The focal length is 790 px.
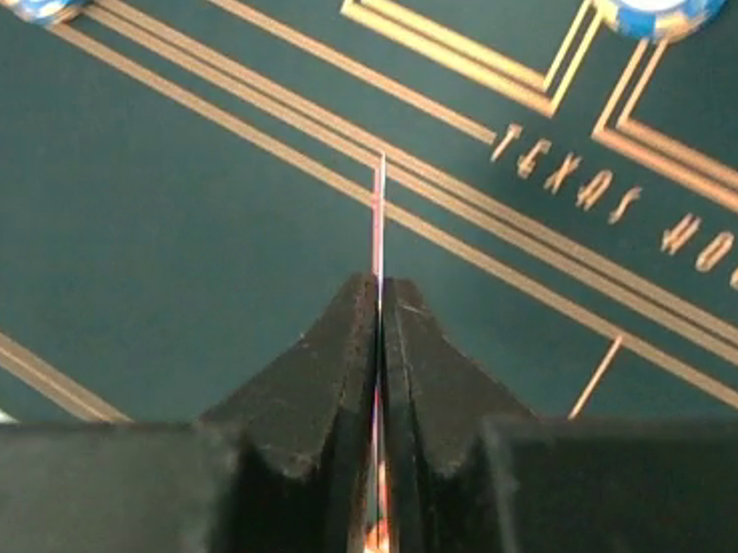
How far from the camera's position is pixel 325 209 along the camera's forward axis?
28.5cm

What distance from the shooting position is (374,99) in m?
0.264

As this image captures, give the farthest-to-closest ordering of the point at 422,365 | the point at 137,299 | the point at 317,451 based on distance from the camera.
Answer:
the point at 137,299, the point at 422,365, the point at 317,451

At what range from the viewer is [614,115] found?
9.34 inches

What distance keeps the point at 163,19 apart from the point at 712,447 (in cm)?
28.4

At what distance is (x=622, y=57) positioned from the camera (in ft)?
0.756

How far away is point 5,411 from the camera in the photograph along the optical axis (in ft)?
1.265

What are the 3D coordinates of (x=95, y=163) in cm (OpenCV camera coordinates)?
(-11.0, -4.6, 31.7)

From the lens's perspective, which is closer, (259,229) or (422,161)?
(422,161)

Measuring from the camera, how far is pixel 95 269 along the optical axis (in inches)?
13.19

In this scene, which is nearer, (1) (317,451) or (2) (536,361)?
(1) (317,451)

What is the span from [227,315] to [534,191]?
133 millimetres

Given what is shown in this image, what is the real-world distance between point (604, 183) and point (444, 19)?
7.3 centimetres

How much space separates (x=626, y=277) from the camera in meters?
0.254

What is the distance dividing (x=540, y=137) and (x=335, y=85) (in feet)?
0.237

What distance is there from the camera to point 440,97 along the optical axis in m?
0.255

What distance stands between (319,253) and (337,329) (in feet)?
0.592

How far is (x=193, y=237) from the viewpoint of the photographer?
1.020ft

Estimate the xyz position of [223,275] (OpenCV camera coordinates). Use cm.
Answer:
(-5.7, -0.1, 31.2)

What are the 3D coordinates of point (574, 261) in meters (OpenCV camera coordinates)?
(0.067, -0.005, 0.258)

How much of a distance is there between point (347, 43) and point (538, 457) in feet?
0.797

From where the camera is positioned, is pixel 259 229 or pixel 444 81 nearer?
pixel 444 81

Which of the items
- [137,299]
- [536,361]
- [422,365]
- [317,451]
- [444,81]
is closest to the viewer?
[317,451]
